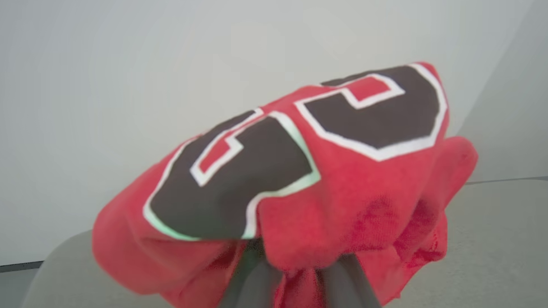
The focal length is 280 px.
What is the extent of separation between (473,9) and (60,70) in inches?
28.38

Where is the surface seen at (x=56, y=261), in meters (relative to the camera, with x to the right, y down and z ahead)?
(-0.344, 0.169, 0.443)

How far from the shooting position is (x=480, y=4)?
19.10 inches

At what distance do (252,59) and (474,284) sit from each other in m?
0.515

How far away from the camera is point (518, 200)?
522mm

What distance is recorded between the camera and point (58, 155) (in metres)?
0.571

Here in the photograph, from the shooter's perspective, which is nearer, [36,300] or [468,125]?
[36,300]

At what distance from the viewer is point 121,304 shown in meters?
0.371

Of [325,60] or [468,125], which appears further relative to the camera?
[468,125]

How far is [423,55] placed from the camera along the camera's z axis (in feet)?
1.762

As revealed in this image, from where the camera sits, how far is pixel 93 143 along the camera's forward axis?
564mm

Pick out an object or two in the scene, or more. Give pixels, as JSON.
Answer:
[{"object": "garment", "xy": [303, 189]}]

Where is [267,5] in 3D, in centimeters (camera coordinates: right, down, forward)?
(-0.9, -23.1, 44.8)

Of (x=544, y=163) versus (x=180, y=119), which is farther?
(x=544, y=163)

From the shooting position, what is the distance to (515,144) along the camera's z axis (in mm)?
847

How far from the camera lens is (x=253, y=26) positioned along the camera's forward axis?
46.6 cm

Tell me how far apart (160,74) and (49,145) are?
10.57 inches

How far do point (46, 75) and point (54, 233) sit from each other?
0.448 meters
